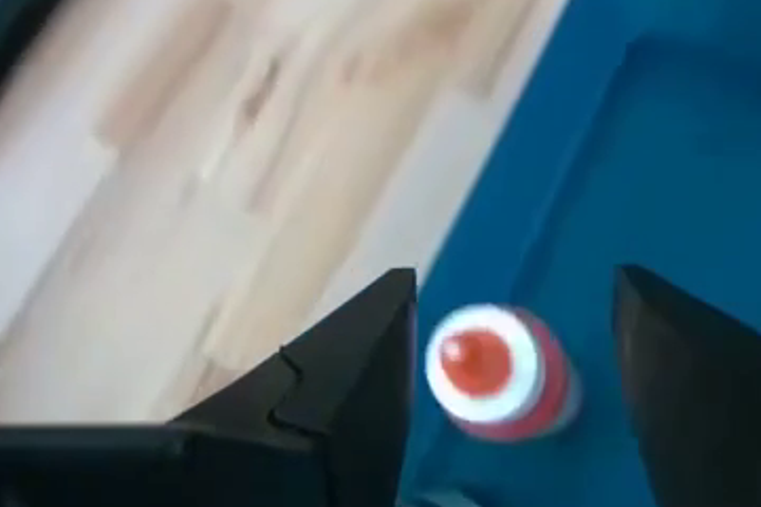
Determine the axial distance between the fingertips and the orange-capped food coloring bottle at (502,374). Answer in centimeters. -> ~3.4 cm
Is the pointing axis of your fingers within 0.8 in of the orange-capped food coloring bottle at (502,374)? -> No
